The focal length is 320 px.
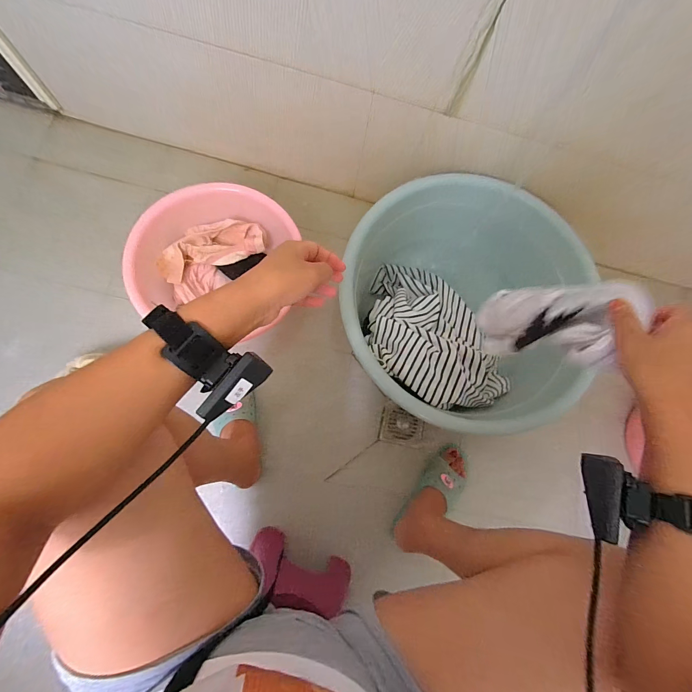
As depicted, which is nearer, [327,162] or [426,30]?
[426,30]

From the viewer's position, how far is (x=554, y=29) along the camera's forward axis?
45.5 cm

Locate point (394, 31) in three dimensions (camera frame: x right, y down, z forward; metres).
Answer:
(0.078, -0.503, 0.513)

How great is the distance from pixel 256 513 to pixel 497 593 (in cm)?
47.5

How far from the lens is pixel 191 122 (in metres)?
0.771

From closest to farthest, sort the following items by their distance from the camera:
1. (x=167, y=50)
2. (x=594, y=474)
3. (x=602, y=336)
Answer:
(x=594, y=474)
(x=602, y=336)
(x=167, y=50)

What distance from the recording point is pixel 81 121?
84.2 cm

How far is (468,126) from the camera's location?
2.040 ft

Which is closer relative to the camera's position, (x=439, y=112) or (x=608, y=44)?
(x=608, y=44)

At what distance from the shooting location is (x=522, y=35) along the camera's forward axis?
46.8cm

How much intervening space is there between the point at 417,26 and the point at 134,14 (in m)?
0.515

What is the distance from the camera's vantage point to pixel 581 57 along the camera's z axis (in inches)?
18.69

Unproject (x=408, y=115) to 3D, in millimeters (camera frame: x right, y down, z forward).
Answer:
(123, -456, 633)

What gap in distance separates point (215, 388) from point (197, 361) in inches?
1.30

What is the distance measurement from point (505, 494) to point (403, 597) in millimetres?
376

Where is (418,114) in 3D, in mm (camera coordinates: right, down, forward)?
(141, -453, 625)

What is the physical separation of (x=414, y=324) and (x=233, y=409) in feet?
1.362

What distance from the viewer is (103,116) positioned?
826 mm

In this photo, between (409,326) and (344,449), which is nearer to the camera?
(409,326)

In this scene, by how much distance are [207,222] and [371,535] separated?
82.3cm

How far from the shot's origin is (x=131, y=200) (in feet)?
2.923

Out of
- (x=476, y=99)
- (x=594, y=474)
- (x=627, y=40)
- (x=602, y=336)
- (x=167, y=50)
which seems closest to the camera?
(x=594, y=474)

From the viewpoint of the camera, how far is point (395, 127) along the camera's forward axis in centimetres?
66.2
